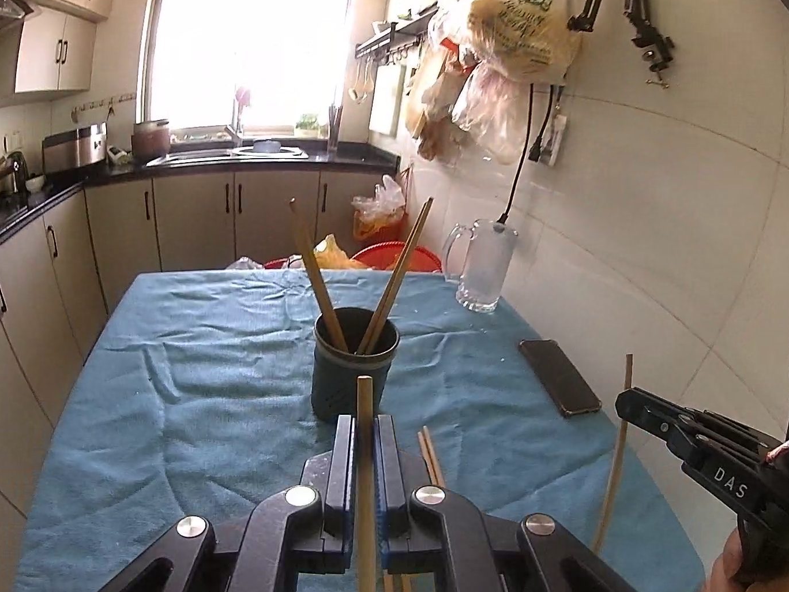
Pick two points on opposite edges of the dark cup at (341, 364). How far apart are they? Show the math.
True span ≈ 7.2 cm
Edge pixels: (314, 363), (389, 367)
Span in the image = √((389 − 314)² + (367 − 363)²) = 75 px
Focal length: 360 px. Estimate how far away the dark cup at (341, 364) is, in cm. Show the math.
Depth = focal length × true span ÷ span in the image = 360 × 7.2 ÷ 75 = 34.6 cm
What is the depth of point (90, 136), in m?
1.01
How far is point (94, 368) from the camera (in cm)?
36.0
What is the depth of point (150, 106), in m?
1.46
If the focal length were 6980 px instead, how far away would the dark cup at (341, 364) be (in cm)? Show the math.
Depth = focal length × true span ÷ span in the image = 6980 × 7.2 ÷ 75 = 670.1 cm
